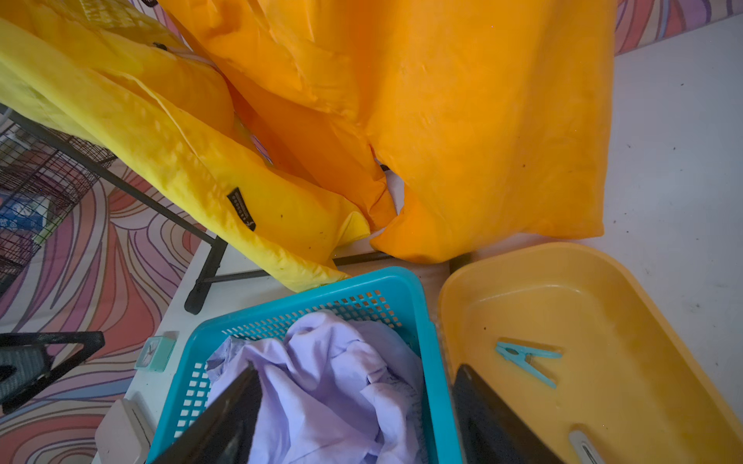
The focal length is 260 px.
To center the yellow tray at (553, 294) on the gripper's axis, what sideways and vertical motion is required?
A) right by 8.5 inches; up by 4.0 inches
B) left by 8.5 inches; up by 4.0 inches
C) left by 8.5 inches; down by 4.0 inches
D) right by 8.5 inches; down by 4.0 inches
D
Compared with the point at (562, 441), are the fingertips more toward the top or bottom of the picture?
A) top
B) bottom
A
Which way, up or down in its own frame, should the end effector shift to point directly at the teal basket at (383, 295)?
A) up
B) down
B
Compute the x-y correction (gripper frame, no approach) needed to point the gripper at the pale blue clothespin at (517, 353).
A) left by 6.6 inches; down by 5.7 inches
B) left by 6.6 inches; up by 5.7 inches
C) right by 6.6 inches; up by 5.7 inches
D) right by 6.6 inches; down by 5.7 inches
D
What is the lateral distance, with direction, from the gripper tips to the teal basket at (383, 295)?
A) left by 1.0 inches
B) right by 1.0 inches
B
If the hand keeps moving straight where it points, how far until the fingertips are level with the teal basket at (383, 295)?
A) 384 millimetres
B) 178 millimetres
B
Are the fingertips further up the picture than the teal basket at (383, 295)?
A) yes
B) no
B
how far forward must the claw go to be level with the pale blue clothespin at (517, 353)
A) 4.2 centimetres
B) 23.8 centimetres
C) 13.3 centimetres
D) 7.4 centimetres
C
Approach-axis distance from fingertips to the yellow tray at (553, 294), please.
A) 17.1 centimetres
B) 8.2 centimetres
A
